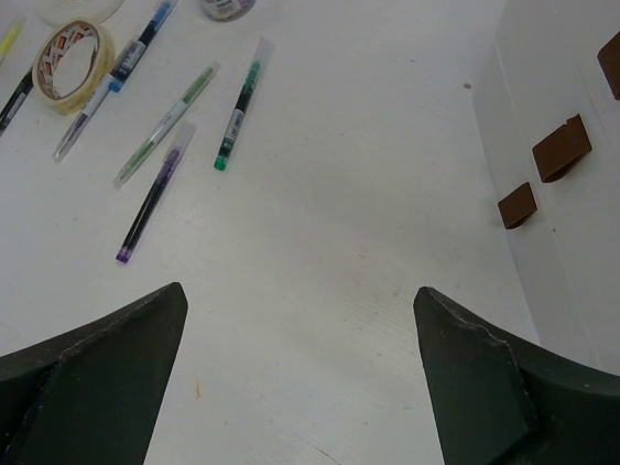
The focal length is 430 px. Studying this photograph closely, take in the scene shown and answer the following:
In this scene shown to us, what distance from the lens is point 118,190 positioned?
1.330 ft

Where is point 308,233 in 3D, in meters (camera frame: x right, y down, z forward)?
(-0.001, 0.001, 0.363)

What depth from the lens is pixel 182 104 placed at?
0.42 m

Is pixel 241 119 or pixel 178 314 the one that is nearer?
pixel 178 314

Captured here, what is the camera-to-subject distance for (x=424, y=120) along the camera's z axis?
14.93 inches

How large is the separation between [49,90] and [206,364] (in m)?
0.33

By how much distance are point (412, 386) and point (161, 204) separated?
0.26 m

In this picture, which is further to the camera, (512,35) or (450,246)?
(450,246)

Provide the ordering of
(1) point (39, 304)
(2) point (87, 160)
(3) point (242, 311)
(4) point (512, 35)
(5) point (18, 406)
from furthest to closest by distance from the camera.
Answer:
(2) point (87, 160), (1) point (39, 304), (3) point (242, 311), (4) point (512, 35), (5) point (18, 406)

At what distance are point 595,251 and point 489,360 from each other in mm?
172

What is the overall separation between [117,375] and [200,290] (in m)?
0.27

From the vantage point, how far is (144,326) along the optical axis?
0.12 meters

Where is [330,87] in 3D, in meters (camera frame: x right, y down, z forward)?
(0.020, -0.134, 0.405)

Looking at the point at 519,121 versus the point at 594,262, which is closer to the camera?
the point at 594,262

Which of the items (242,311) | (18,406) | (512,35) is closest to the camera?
(18,406)

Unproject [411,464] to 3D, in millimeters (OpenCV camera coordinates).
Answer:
(71, 164, 295)

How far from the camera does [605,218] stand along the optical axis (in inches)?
8.03

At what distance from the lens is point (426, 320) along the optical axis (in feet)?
0.45

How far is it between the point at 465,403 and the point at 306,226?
0.893 feet

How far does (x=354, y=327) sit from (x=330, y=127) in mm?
179

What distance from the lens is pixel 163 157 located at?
1.340ft

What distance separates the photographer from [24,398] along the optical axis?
68mm

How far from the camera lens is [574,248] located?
238 millimetres
